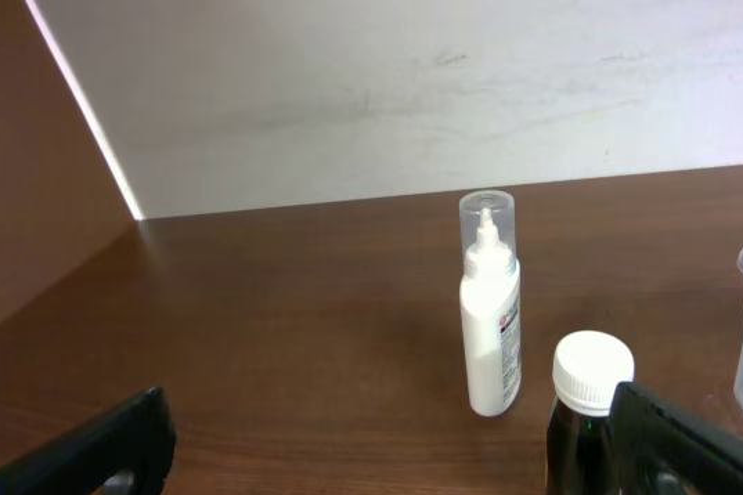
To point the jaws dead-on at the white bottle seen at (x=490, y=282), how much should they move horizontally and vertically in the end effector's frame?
right: 5.3 centimeters, down: 5.2 centimeters
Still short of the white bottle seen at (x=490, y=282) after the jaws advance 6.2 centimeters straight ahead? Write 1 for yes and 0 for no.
1
